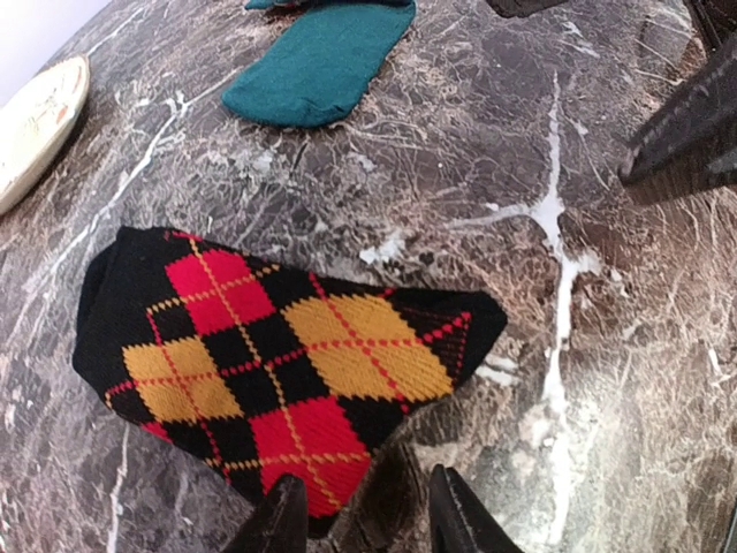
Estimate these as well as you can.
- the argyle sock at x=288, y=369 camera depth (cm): 12.0
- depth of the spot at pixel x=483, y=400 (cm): 12.4
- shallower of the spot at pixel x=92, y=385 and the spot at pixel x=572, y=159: spot at pixel x=92, y=385
